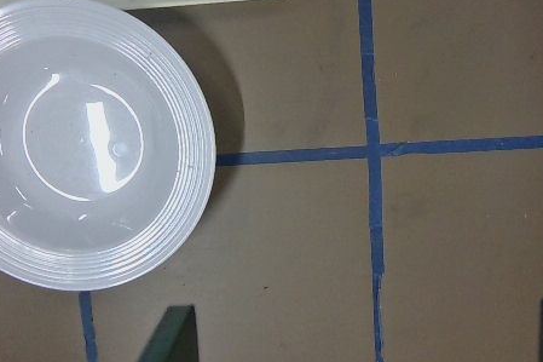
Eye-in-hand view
Only counting the approach direction, the plate @ [74, 144] is forward of the fingertip plane by 0.28 m.
Compared with the fingertips, the plate @ [74, 144] sits off to the side by 0.21 m to the left.
